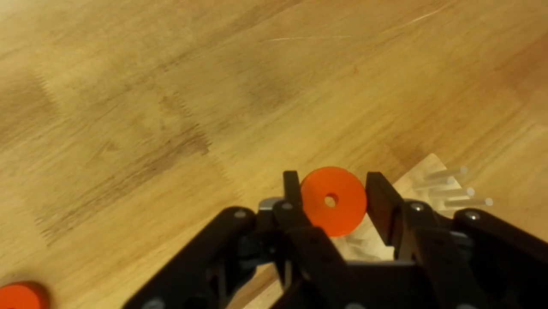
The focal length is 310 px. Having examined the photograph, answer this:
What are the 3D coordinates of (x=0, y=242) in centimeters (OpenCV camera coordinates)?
(-19.1, 6.0, 21.8)

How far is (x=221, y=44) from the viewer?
275mm

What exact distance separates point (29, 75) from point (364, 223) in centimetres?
28.7

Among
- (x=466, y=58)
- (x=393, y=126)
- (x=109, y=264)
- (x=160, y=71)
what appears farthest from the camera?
(x=466, y=58)

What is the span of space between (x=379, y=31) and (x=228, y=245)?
27.8cm

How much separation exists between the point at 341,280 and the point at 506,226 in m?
0.07

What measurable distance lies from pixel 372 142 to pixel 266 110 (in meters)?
0.10

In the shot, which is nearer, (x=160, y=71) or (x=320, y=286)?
(x=320, y=286)

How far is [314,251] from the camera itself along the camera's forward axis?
91 mm

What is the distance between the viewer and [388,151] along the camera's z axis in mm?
280

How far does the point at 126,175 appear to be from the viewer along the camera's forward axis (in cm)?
24.0

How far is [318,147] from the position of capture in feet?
0.89

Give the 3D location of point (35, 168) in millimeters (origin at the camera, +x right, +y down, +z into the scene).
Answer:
(-176, 9, 231)

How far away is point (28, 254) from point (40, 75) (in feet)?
0.44

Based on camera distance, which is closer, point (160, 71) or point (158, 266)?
point (158, 266)

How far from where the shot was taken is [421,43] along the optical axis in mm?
309

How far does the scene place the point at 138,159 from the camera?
24.4 centimetres

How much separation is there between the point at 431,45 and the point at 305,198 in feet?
0.78

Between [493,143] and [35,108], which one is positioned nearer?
[35,108]

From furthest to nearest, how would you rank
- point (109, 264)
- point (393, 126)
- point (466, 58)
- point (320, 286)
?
point (466, 58) → point (393, 126) → point (109, 264) → point (320, 286)

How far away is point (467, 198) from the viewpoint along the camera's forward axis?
268 mm

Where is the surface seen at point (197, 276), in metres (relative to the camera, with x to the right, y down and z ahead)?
(-0.022, 0.033, 0.087)

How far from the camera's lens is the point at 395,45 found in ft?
1.00
